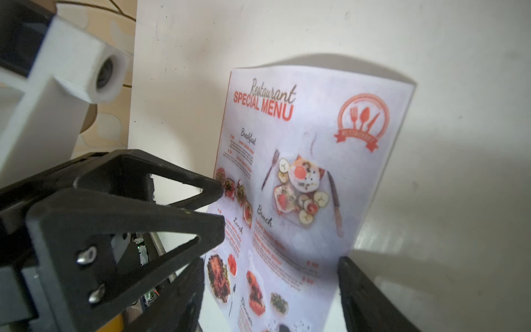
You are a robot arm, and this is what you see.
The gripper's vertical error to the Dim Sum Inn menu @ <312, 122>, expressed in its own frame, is 0.059 metres up.
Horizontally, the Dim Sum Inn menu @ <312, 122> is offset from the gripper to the right.
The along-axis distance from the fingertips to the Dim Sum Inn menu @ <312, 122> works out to 0.043 metres.
